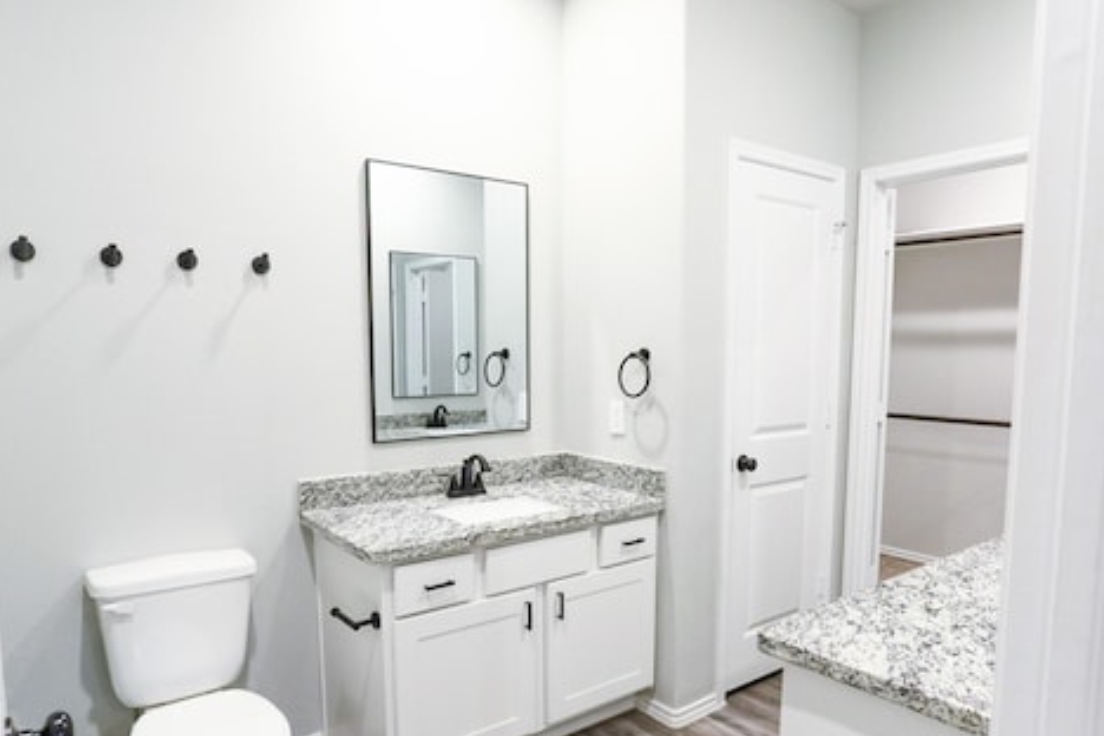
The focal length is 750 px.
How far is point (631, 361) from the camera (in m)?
2.75
